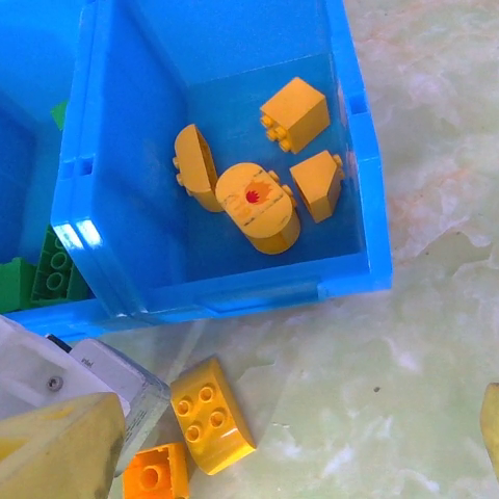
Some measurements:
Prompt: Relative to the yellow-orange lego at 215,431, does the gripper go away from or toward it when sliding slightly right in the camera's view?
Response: away from

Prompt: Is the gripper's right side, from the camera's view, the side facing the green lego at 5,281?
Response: no

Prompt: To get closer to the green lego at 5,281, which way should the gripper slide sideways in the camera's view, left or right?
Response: left

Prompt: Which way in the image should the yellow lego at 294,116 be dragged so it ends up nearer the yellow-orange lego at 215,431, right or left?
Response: left

